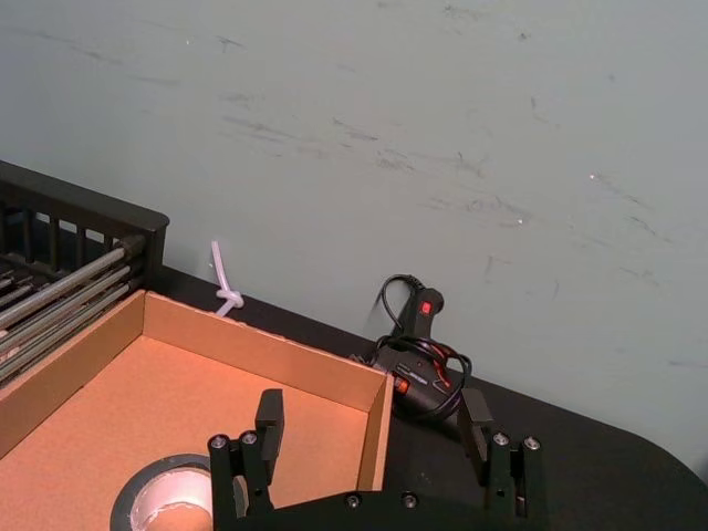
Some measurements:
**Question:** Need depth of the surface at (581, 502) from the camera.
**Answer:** 0.313m

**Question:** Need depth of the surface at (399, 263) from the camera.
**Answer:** 0.393m

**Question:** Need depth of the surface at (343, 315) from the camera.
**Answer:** 0.423m

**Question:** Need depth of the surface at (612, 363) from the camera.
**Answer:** 0.401m

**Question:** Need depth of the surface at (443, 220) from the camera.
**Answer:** 0.372m

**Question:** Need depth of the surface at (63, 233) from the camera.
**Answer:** 0.356m

